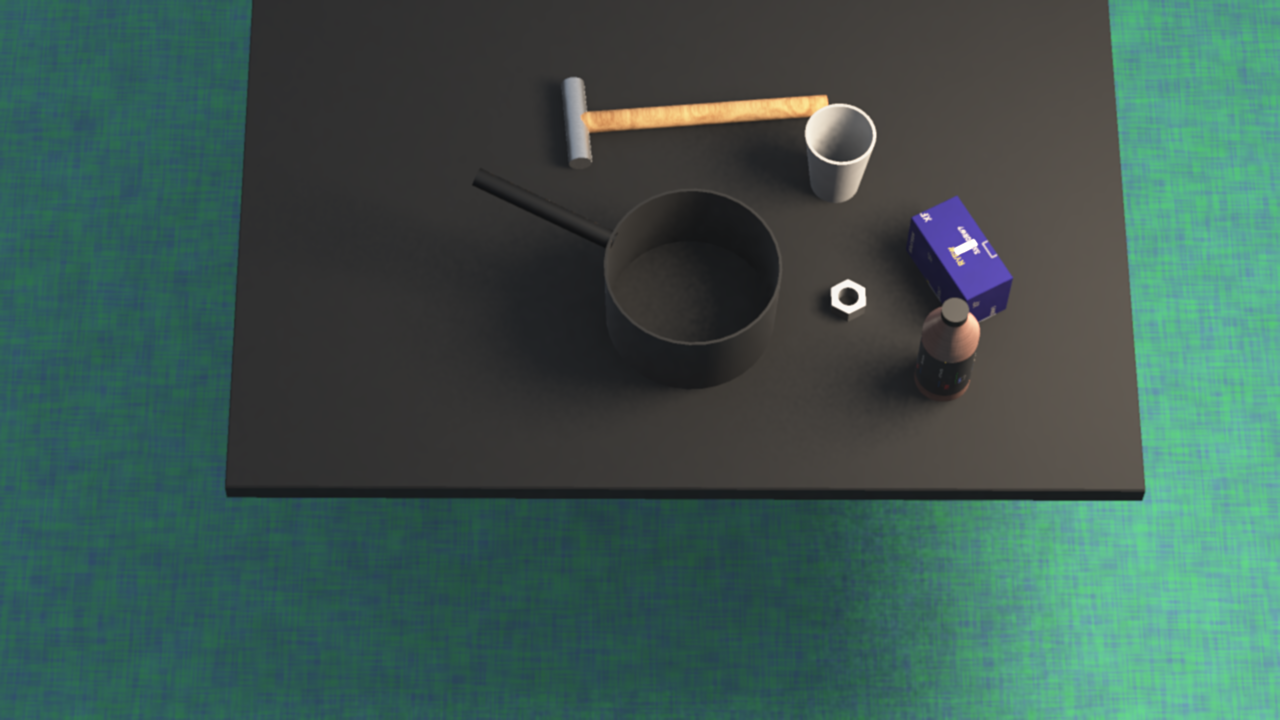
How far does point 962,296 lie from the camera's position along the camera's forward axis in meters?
3.994

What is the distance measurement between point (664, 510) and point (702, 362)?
68.7 centimetres

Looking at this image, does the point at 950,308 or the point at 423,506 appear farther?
the point at 423,506

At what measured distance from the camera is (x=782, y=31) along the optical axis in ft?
13.903

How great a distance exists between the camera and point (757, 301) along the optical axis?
4.063m

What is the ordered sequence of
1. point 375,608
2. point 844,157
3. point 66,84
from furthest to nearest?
point 66,84 → point 375,608 → point 844,157

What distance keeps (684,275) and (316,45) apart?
0.537m

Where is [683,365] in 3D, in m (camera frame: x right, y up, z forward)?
(0.049, -0.006, 3.960)

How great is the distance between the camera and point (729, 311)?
4057 millimetres

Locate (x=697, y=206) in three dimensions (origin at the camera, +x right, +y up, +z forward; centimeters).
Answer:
(6.6, 17.5, 403.0)

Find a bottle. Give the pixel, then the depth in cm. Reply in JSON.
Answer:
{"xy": [947, 351], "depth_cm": 390.9}

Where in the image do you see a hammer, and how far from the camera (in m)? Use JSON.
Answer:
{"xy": [667, 116], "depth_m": 4.152}

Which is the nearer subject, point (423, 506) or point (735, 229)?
point (735, 229)

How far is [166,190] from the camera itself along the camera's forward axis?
482.0 centimetres

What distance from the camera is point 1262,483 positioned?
15.230 feet

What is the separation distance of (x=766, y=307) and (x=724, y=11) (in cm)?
40.8

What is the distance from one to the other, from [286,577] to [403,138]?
2.280 feet

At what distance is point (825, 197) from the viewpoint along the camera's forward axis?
4.121 meters

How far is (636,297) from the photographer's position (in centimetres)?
406.3
